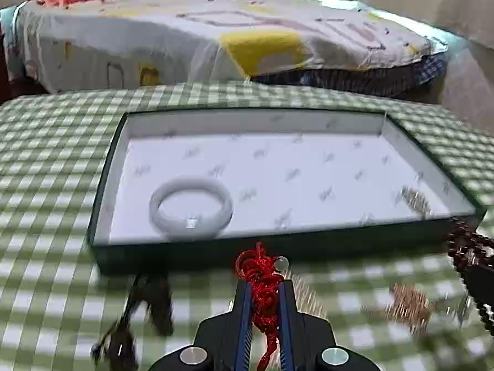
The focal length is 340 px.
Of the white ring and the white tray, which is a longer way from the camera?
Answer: The white tray.
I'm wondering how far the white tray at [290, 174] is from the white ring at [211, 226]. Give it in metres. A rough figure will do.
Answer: 0.11 metres.
